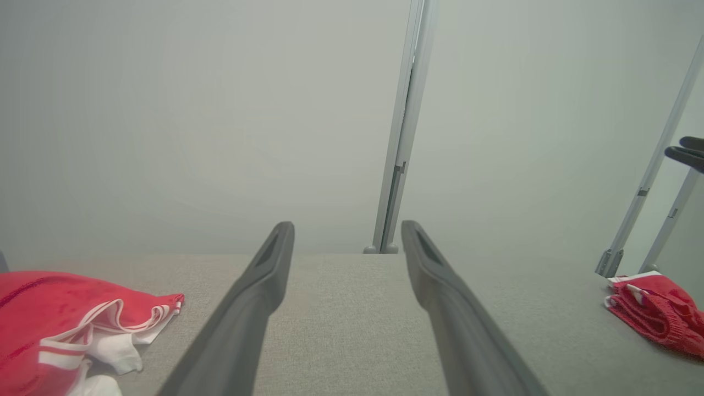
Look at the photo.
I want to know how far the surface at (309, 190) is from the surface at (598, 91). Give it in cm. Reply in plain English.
The distance is about 93.7 cm.
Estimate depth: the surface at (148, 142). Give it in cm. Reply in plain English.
It's roughly 59.4 cm from the lens.
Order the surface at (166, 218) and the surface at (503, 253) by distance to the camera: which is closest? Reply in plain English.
The surface at (166, 218), by the look of it.
